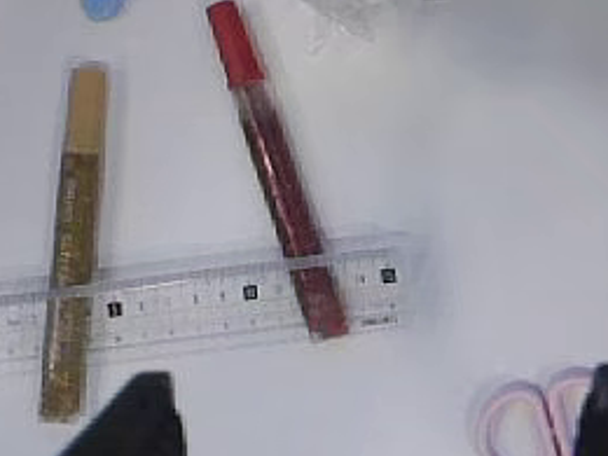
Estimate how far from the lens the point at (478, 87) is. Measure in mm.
412mm
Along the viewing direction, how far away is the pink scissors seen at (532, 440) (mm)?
400mm
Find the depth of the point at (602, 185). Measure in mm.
400mm
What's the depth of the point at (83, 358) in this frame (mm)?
431mm
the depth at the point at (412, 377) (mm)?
411mm
